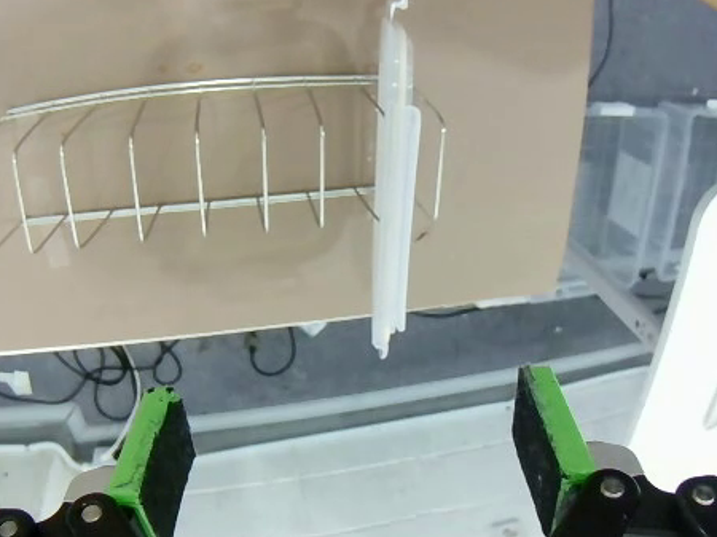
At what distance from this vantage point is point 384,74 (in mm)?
275

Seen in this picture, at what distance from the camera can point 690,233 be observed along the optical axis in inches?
22.42

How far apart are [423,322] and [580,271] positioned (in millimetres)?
735

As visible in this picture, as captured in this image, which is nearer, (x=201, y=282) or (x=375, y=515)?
(x=201, y=282)

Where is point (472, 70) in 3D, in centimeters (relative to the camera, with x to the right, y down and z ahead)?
(8.7, -15.2, 42.1)

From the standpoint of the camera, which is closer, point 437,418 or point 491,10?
point 491,10

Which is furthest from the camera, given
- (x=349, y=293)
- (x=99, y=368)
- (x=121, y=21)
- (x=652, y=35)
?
(x=99, y=368)

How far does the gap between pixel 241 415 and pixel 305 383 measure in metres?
0.220

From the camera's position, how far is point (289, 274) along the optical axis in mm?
472

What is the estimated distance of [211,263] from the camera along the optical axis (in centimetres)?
45.2

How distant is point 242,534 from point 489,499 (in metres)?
0.665

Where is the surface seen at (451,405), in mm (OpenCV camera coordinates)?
(297, 439, 1803)

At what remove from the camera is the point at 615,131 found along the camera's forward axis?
148.7 centimetres

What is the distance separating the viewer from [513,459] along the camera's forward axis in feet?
5.202

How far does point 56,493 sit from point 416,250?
141.8 cm

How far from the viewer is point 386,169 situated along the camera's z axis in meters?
0.286

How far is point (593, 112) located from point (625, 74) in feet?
0.538

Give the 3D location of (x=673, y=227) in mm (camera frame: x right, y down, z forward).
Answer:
(922, -120, 1523)

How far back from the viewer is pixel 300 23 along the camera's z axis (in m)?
0.380

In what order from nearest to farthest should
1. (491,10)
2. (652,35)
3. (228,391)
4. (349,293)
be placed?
(491,10), (349,293), (652,35), (228,391)

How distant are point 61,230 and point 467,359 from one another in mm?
1524

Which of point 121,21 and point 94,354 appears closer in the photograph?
point 121,21

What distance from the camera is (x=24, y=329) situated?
44.4cm
